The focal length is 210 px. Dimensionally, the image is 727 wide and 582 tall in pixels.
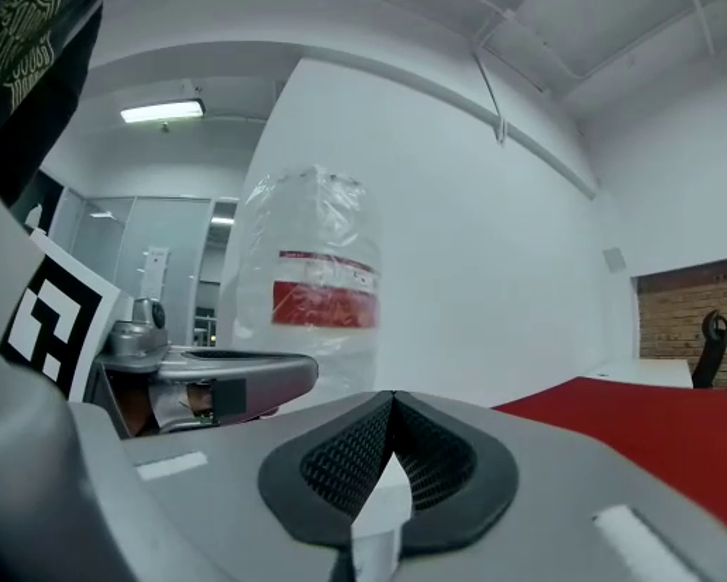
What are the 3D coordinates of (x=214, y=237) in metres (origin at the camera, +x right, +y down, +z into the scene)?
(-1.776, -0.607, 2.282)

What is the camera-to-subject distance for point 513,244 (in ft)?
2.372

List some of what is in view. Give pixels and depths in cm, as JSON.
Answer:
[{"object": "bottle", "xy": [313, 288], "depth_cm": 27.2}]

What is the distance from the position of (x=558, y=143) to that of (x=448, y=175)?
1158 mm

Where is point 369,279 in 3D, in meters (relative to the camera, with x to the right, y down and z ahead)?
(0.009, -0.017, 0.322)

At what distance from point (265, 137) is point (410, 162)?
0.473 metres

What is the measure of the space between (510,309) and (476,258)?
247 mm

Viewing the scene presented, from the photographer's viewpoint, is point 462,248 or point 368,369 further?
point 462,248

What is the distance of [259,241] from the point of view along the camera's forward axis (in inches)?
11.44

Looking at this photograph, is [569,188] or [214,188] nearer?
[569,188]

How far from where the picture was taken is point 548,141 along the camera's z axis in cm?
84.4

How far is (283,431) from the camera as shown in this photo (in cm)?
7.2

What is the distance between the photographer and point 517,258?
28.40 inches

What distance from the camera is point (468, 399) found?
0.618 meters

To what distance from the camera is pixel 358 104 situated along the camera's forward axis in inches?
24.27

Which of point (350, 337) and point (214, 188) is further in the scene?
point (214, 188)

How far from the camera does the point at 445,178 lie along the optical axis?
670 mm

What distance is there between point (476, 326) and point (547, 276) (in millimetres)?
511
